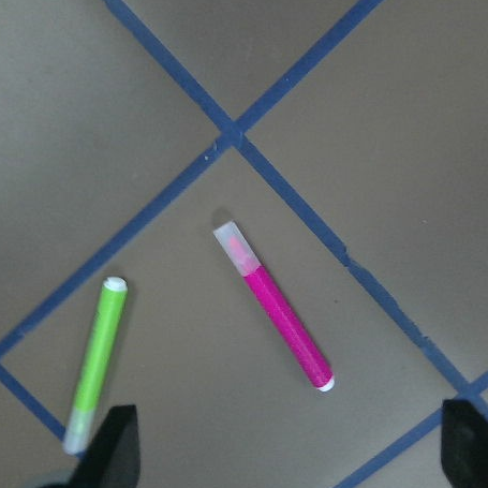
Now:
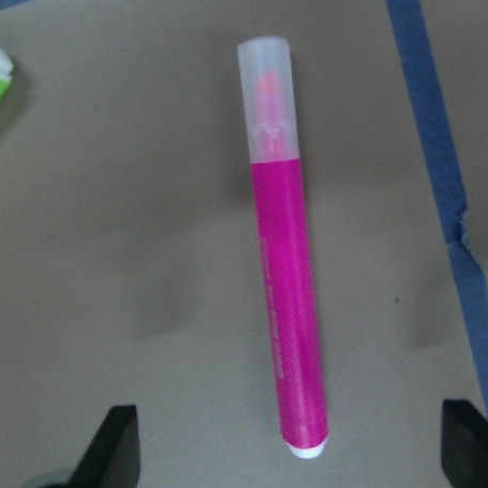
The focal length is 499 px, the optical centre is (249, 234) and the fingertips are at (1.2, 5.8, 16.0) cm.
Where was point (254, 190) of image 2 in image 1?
[250, 289]
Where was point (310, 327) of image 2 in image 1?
[301, 330]
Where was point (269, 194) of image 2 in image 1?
[255, 287]
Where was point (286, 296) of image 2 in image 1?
[282, 323]
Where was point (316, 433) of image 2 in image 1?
[326, 377]
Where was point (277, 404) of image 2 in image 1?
[305, 371]
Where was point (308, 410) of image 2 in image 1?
[317, 368]
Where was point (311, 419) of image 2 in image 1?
[321, 371]
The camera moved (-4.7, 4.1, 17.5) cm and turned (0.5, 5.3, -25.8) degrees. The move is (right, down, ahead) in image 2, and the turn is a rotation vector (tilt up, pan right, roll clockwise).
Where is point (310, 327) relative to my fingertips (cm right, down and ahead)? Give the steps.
Same point in image 1: (301, 330)
Lens distortion: small
Corrected for the turn = (301, 330) rotated by (-0.5, -5.3, 25.8) degrees = (208, 337)
Disparity in x = 208 − 310 = -102 px
Pixels from centre = 208 − 249 = -41 px
Depth = (focal length × move right − pixels from centre × move ahead) ÷ disparity = (499 × (-4.7) − (-41) × 17.5) ÷ (-102) = (-2345.3 − (-717.5)) ÷ (-102) = -1627.8 ÷ (-102) = 16.0 cm
Right of the camera = (x − centre x) × depth ÷ focal length = (310 − 249) × 16.0 ÷ 499 = 2.0 cm
Down from the camera = (y − centre y) × depth ÷ focal length = (327 − 234) × 16.0 ÷ 499 = 3.0 cm
Offset = (right, down, depth) − fingertips = (2.0, 3.0, 16.0) − (1.2, 5.8, 16.0) = (0.8, -2.8, 0.0) cm
Is that point where the fingertips would close? no
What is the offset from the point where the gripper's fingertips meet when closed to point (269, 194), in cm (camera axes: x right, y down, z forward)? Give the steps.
Same point in image 1: (255, 287)
Lens distortion: small
Corrected for the turn = (255, 287) rotated by (-0.5, -5.3, 25.8) degrees = (185, 279)
Disparity in y = 279 − 194 = 85 px
Pixels from centre = 279 − 234 = 45 px
Depth = (focal length × move down − pixels from centre × move ahead) ÷ disparity = (499 × 4.1 − 45 × 17.5) ÷ 85 = (2045.9 − 787.5) ÷ 85 = 1258.4 ÷ 85 = 14.8 cm
Right of the camera = (x − centre x) × depth ÷ focal length = (269 − 249) × 14.8 ÷ 499 = 0.6 cm
Down from the camera = (y − centre y) × depth ÷ focal length = (194 − 234) × 14.8 ÷ 499 = -1.2 cm
Offset = (right, down, depth) − fingertips = (0.6, -1.2, 14.8) − (1.2, 5.8, 16.0) = (-0.6, -7.0, -1.2) cm
Is that point where the fingertips would close? no
